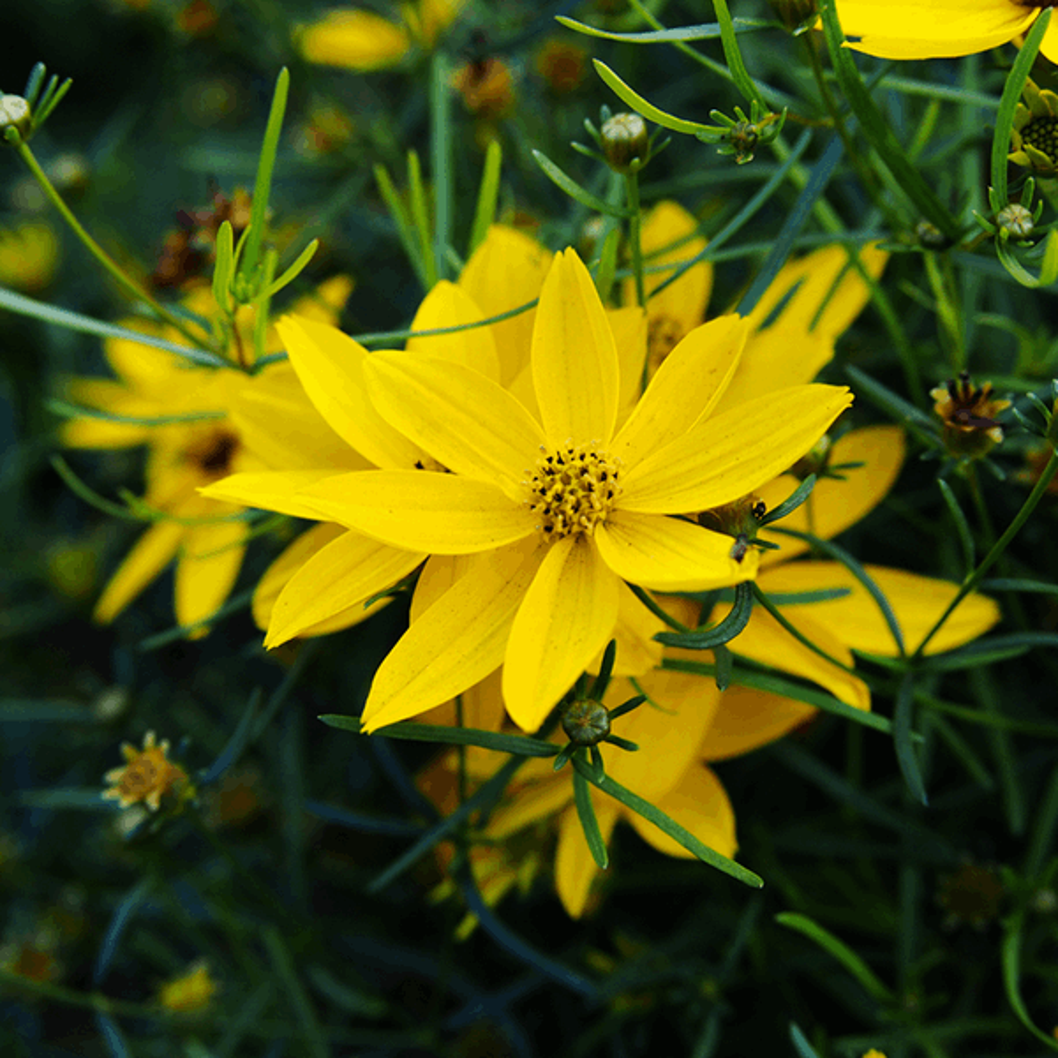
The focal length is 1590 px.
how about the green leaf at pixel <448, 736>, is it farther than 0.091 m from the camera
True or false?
True.

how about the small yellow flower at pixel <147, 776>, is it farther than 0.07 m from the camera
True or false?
True.

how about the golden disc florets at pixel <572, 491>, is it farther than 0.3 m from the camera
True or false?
False.

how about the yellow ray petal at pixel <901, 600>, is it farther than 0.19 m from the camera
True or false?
False.

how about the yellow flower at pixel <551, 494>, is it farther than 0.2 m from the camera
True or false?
False.

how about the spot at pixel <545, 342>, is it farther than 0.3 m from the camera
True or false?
False.

